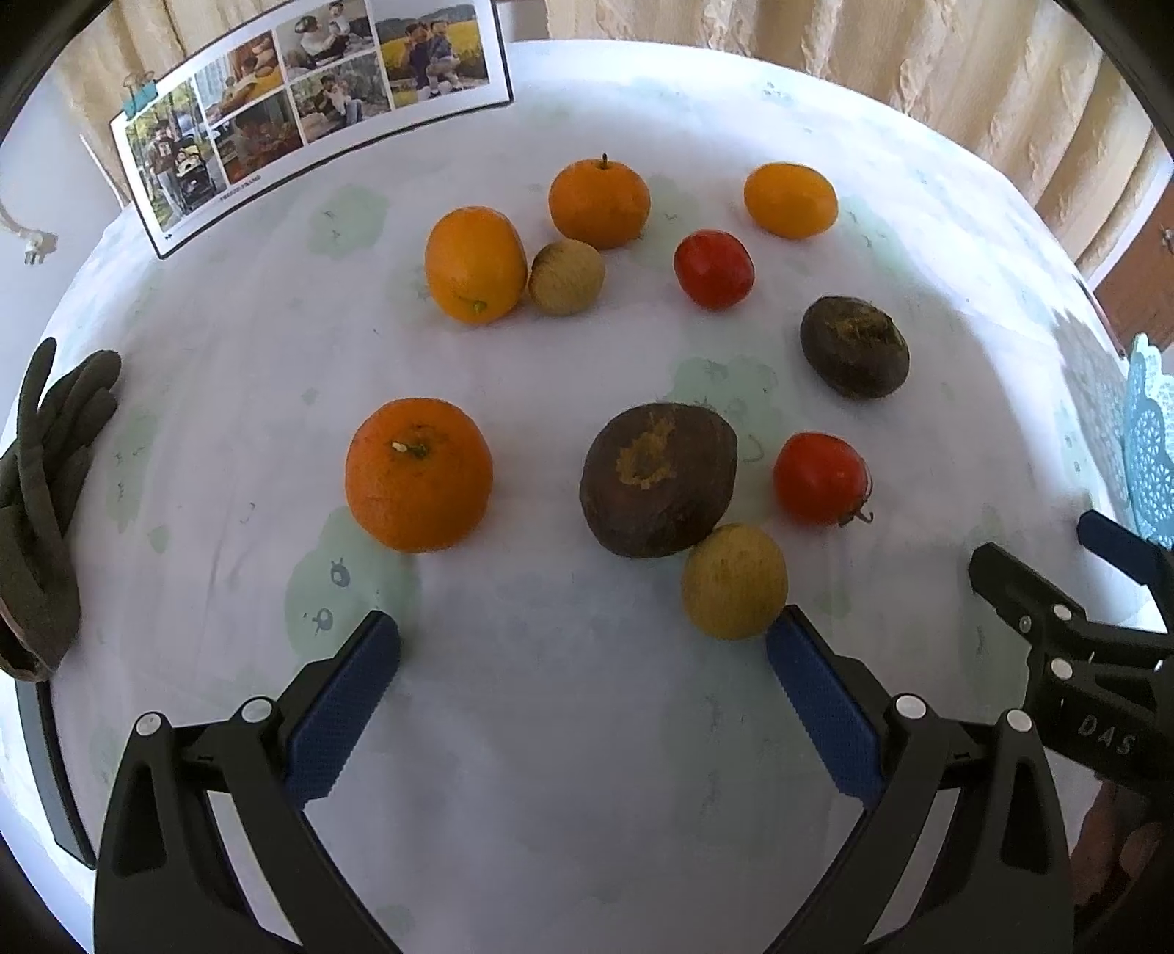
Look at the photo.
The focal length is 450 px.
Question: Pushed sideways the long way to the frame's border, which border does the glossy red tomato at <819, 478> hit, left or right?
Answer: Left

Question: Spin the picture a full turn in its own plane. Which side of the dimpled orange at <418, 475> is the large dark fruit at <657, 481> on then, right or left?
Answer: Right

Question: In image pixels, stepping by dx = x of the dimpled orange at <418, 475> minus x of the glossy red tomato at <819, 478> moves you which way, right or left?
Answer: Left

